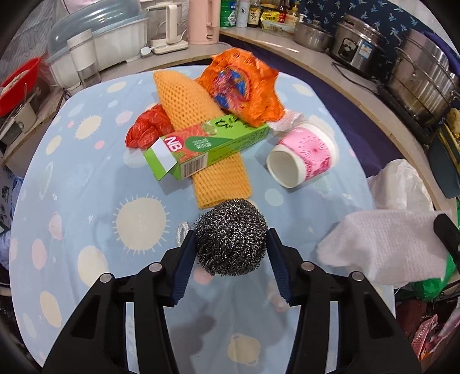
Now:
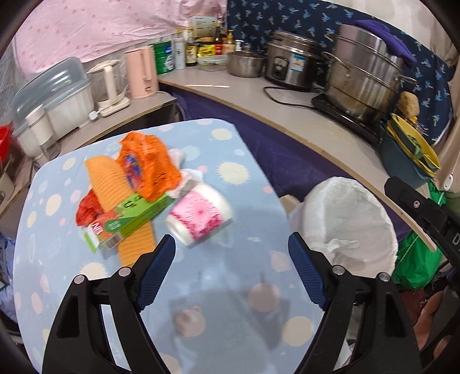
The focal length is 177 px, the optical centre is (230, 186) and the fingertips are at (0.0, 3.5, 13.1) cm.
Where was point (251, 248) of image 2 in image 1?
[346, 205]
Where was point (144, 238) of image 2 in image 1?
[232, 170]
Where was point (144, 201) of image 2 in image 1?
[242, 124]
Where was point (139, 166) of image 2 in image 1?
[245, 83]
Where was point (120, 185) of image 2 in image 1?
[205, 103]
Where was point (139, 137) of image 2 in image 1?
[244, 55]
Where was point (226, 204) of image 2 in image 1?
[335, 149]
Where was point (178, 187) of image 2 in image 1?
[283, 120]
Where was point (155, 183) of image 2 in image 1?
[265, 106]
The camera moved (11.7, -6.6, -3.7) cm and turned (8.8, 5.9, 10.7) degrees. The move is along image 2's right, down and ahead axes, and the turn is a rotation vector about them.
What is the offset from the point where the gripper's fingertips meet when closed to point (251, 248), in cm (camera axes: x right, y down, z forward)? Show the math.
In image 1: (346, 205)
Lens distortion: too large to triangulate
Estimated depth ≈ 26.6 cm
Right of the camera ≈ 3.2 cm
Down from the camera ≈ 9.8 cm
From the fingertips = (right, down, depth) - fingertips = (3.2, 9.8, 26.6) - (0.0, 3.5, 13.1) = (3.2, 6.3, 13.5) cm
Between the fingers? no
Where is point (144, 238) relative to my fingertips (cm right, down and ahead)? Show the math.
In image 1: (232, 170)
Lens distortion: too large to triangulate
Estimated depth ≈ 24.5 cm
Right of the camera ≈ -13.5 cm
Down from the camera ≈ 8.0 cm
From the fingertips = (right, down, depth) - fingertips = (-13.5, 8.0, 24.5) - (0.0, 3.5, 13.1) = (-13.5, 4.5, 11.4) cm
Between the fingers? no
